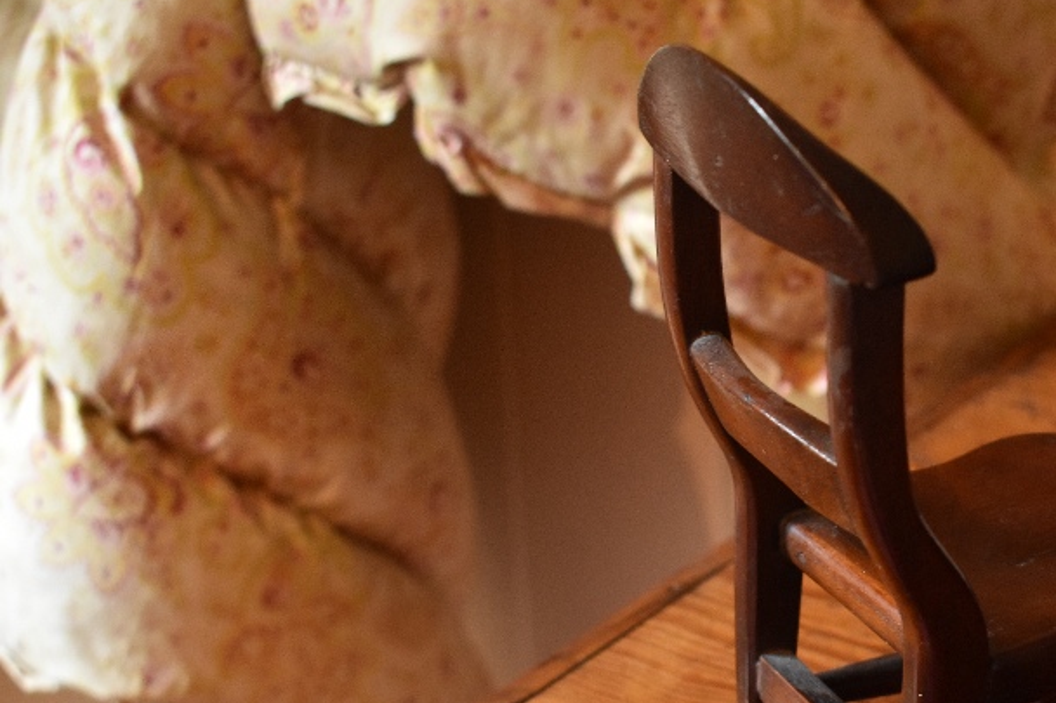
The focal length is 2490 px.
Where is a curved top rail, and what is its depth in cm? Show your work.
Location: (775, 174)
Opposite edges: (643, 77), (924, 275)
Span in pixels = √((924 − 643)² + (275 − 77)²) = 344 px
Actual span ≈ 7.8 cm
Depth = focal length × actual span ÷ span in pixels = 2490 × 7.8 ÷ 344 = 56.5 cm
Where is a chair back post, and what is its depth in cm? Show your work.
Location: (890, 471)
Opposite edges: (834, 276), (949, 662)
Span in pixels = √((949 − 834)² + (662 − 276)²) = 403 px
Actual span ≈ 9.3 cm
Depth = focal length × actual span ÷ span in pixels = 2490 × 9.3 ÷ 403 = 57.5 cm
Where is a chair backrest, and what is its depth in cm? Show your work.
Location: (864, 306)
Opposite edges: (681, 45), (942, 613)
Span in pixels = √((942 − 681)² + (613 − 45)²) = 625 px
Actual span ≈ 14.5 cm
Depth = focal length × actual span ÷ span in pixels = 2490 × 14.5 ÷ 625 = 57.8 cm
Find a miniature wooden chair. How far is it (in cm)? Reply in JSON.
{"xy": [931, 540], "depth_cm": 58.7}
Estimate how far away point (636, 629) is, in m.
0.84
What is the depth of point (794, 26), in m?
0.93
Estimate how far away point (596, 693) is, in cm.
79.9
